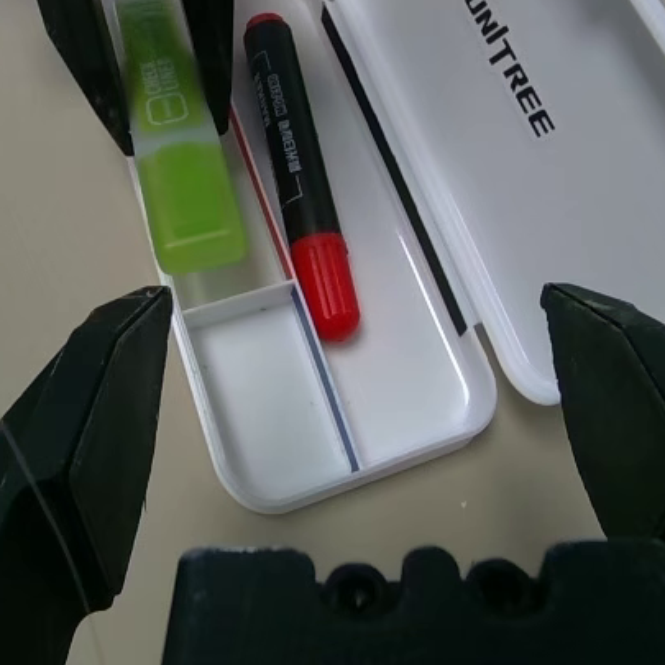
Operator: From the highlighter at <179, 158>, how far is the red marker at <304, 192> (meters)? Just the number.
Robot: 0.04
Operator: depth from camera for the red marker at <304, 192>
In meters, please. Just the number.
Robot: 0.21
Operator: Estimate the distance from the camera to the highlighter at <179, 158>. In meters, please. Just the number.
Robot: 0.19
